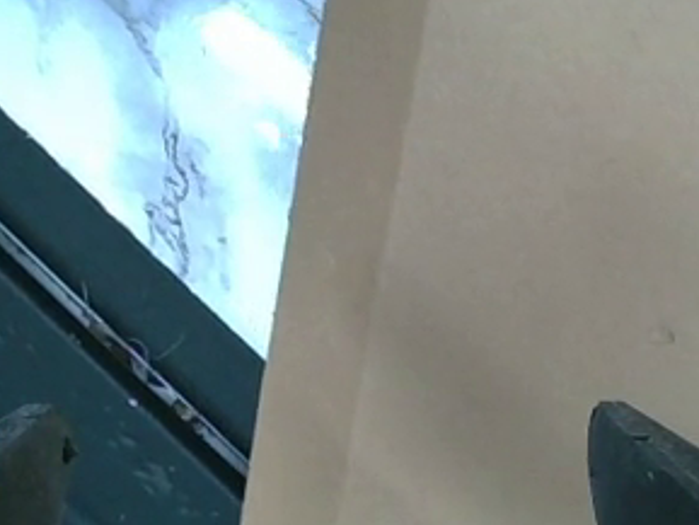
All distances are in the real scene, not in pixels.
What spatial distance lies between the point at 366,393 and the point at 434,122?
0.229ft

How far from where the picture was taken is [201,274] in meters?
0.261

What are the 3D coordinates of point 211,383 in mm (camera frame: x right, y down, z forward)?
(-39, 35, 270)

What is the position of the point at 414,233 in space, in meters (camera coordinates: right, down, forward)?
(0.016, -0.007, 0.229)

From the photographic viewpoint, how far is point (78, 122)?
26.3 centimetres

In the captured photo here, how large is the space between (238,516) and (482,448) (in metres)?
0.082

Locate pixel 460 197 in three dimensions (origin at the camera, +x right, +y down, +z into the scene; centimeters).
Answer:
(2.6, -1.5, 22.4)

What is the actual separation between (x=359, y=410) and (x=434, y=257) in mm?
45

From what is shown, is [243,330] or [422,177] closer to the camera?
[422,177]

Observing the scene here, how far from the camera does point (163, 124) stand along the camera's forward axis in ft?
0.840

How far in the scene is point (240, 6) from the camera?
24.3cm

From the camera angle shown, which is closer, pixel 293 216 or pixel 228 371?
pixel 293 216

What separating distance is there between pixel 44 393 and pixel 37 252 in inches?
1.68

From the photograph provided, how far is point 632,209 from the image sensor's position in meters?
0.213

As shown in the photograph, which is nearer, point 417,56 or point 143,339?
point 417,56

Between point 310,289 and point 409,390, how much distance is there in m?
0.036

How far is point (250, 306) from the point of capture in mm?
259

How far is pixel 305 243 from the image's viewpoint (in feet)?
0.783

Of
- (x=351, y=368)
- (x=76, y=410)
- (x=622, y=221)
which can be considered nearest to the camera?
(x=622, y=221)

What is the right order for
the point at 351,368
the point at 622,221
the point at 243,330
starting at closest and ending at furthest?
the point at 622,221, the point at 351,368, the point at 243,330

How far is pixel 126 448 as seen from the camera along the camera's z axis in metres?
0.282

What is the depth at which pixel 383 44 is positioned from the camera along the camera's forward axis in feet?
0.727
